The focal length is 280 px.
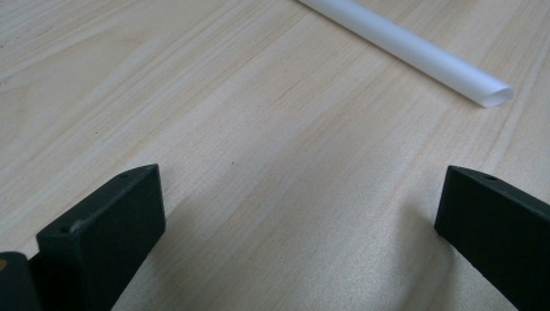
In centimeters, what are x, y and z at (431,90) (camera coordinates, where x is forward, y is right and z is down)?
(12.3, 6.9, -2.9)

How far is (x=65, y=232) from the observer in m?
0.052

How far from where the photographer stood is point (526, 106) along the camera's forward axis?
118 mm

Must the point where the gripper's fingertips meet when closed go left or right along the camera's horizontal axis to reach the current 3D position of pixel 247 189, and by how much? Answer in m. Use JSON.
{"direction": "left", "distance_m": 0.020}

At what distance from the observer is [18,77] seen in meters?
0.126

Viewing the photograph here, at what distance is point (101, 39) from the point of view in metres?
0.137

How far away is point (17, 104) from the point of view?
0.390 feet

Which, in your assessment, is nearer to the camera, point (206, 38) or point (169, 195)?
point (169, 195)

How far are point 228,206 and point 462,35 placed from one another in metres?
0.140

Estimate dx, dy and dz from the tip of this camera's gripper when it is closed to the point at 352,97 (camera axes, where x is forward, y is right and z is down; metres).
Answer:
(0.008, 0.023, -0.031)

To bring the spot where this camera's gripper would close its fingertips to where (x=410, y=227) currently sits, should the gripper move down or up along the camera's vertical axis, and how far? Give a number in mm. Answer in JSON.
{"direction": "down", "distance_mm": 18}

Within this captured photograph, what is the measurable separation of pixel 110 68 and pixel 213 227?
0.297 feet

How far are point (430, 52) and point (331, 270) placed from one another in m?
0.102

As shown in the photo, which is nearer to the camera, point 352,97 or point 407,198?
point 407,198

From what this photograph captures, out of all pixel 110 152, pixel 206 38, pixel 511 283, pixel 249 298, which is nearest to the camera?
pixel 511 283

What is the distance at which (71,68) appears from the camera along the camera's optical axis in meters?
0.128

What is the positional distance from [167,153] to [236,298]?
5.8cm

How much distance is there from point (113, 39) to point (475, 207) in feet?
0.529

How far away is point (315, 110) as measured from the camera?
11.8cm

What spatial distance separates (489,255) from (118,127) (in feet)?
0.423

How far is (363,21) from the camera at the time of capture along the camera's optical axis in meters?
0.134

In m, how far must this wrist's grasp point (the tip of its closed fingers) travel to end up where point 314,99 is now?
0.032

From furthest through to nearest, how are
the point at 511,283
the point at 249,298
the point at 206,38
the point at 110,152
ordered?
the point at 206,38
the point at 110,152
the point at 249,298
the point at 511,283

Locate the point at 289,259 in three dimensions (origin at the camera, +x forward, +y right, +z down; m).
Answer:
(0.091, 0.005, 0.034)

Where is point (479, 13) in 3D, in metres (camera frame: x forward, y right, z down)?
(0.146, 0.108, -0.074)

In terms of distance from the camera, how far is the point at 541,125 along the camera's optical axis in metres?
0.114
